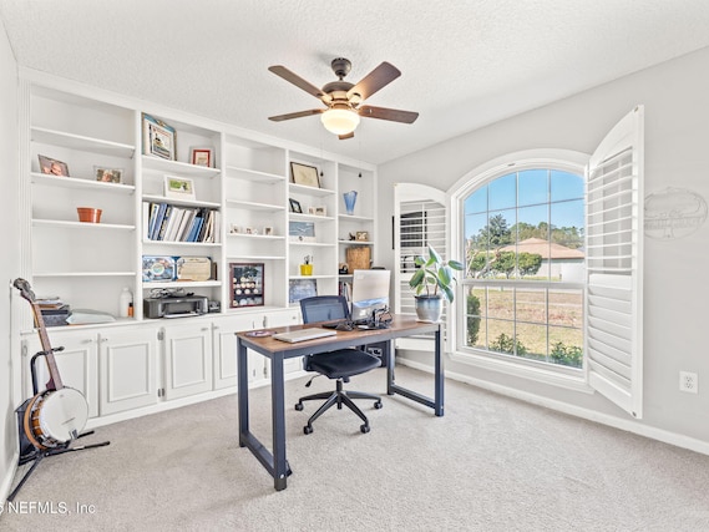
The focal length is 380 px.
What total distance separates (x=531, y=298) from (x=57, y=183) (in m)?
4.08

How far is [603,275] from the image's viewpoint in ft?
8.79

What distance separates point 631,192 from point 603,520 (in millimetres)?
1940

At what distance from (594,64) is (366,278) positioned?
7.03ft

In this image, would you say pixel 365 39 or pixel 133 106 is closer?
pixel 365 39

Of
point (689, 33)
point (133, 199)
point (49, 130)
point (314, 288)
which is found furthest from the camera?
point (314, 288)

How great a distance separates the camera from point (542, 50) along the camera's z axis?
7.86 feet

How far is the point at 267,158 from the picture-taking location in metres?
4.20

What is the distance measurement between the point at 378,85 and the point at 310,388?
2.78m

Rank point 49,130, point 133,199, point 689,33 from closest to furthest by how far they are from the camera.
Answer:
1. point 689,33
2. point 49,130
3. point 133,199

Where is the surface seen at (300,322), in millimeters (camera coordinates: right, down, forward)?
(-582, 612, 4089)

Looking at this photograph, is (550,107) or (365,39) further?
(550,107)

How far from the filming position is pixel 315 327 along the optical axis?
2861mm

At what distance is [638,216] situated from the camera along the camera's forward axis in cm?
231

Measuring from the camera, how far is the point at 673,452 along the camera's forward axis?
7.81 ft

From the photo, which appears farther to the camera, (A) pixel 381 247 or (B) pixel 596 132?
(A) pixel 381 247

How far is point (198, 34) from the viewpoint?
2.28 metres

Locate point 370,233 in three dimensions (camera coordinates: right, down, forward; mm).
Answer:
(217, -429, 5007)

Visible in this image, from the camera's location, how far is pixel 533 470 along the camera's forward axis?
222 centimetres

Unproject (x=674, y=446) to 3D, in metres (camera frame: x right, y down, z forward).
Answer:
(2.10, 1.19, 2.46)

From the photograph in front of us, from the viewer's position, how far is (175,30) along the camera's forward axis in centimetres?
225

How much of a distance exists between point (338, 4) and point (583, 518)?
2.90 m

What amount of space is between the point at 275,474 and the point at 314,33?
8.37 feet
